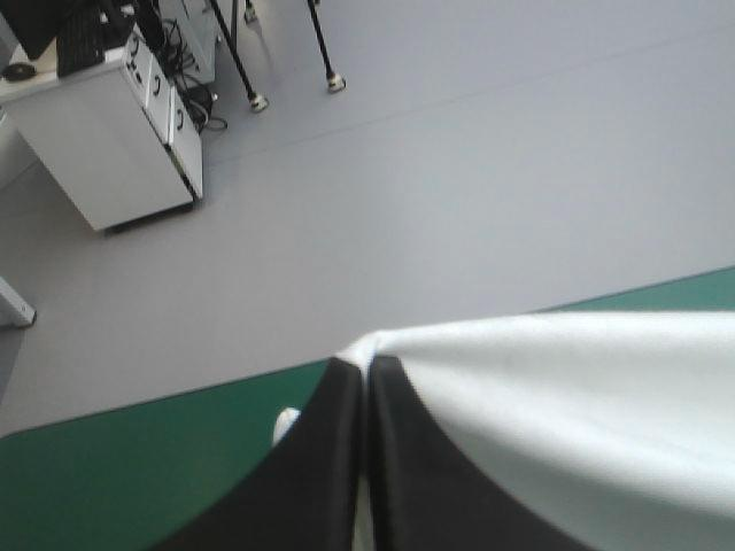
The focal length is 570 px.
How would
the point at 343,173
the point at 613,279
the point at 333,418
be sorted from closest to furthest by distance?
the point at 333,418, the point at 613,279, the point at 343,173

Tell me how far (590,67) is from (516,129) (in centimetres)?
21.9

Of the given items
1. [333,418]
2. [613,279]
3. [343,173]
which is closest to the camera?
[333,418]

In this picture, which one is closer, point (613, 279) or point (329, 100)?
point (613, 279)

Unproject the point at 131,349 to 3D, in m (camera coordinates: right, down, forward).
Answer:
(-0.354, 0.157, 0.876)

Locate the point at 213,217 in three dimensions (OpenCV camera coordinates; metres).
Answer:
(-0.276, -0.055, 1.047)

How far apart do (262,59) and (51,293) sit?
0.760 meters

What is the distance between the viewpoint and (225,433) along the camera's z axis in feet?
1.909

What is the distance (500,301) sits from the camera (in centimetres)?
75.6

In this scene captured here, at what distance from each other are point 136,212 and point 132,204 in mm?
18

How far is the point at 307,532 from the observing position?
6.1 centimetres

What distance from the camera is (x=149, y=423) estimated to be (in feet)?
2.001

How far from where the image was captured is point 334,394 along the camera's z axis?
97 millimetres

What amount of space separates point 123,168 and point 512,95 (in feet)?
2.353

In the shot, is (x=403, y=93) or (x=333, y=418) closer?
(x=333, y=418)

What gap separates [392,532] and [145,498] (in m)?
0.573

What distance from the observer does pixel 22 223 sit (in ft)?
3.897

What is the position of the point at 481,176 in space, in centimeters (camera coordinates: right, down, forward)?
(19.7, -11.8, 94.1)

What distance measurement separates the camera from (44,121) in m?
0.906

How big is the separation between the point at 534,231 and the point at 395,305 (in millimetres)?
231

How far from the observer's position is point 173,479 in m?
0.559

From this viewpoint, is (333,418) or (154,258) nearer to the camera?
(333,418)

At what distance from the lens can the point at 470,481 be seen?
2.87 inches
